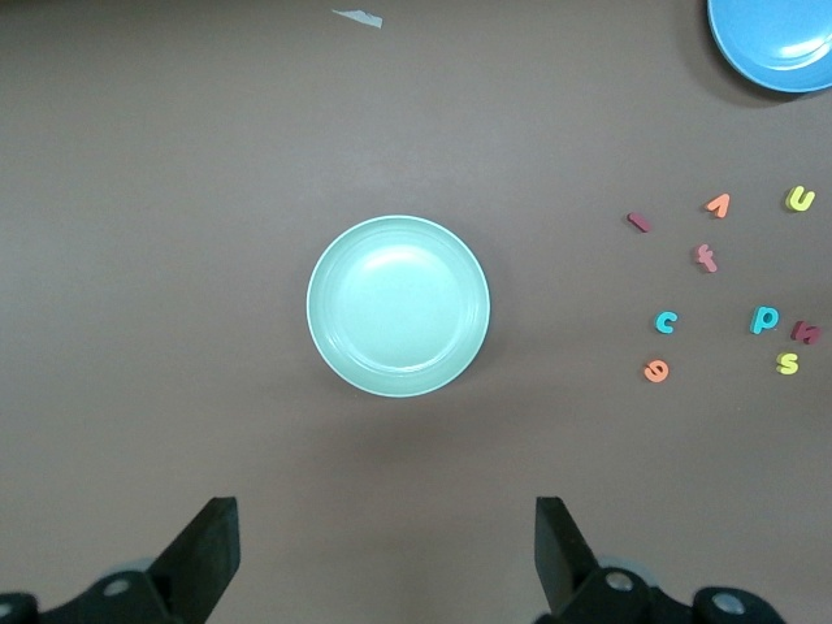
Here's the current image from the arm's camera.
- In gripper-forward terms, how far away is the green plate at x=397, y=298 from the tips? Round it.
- 40 cm
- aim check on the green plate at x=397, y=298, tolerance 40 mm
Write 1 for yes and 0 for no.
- 0
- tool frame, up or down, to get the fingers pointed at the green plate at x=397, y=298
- up
